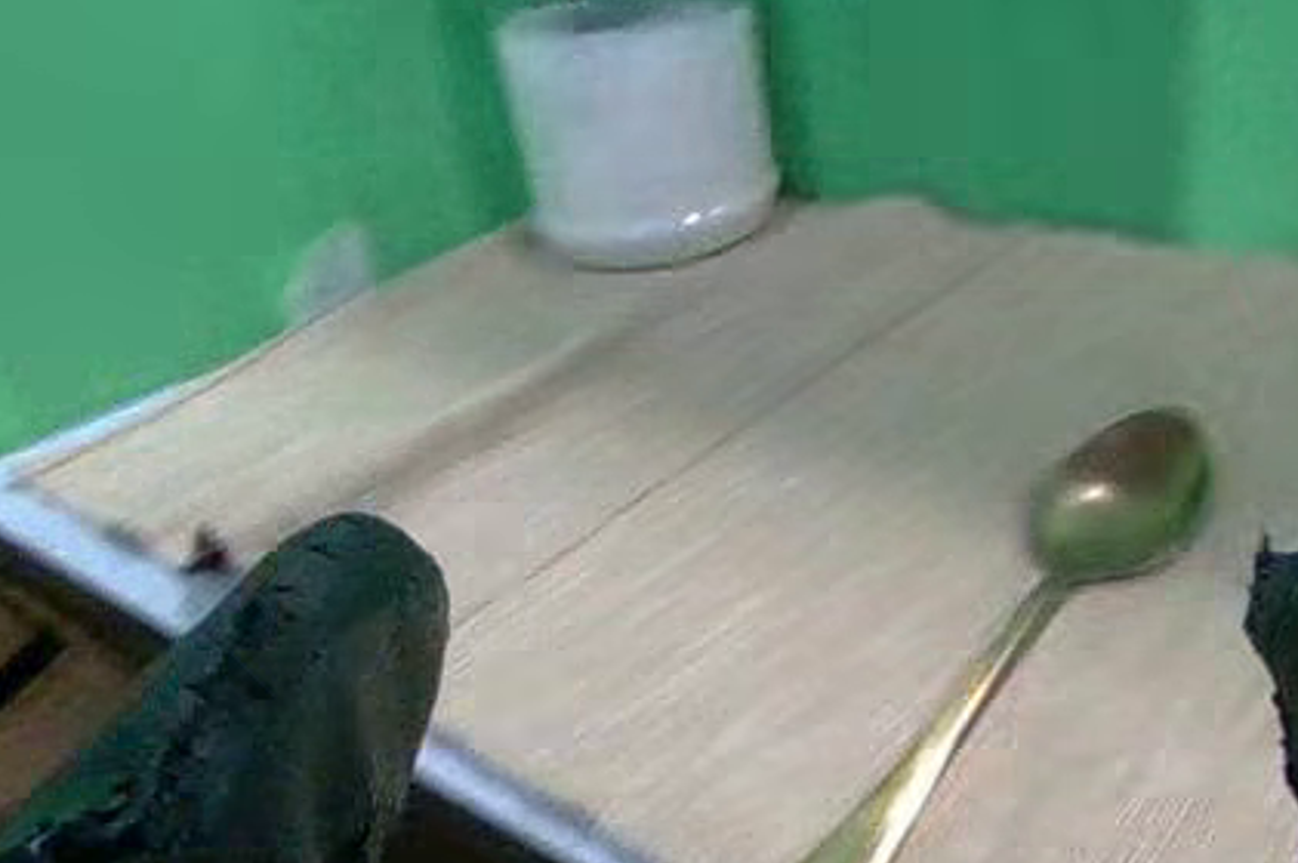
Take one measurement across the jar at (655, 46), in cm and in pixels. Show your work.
Physical size ≈ 10.6 cm
Edges: (500, 75), (757, 27)
Apparent size = √((757 - 500)² + (75 - 27)²) = 261 px
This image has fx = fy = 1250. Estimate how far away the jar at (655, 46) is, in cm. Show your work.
Depth = focal length · physical size / apparent size = 1250 · 10.6 / 261 = 50.8 cm
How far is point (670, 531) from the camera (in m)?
0.352
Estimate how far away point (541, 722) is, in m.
0.291
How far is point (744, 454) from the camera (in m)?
0.384
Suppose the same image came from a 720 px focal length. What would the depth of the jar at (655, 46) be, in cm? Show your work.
Depth = focal length · physical size / apparent size = 720 · 10.6 / 261 = 29.2 cm
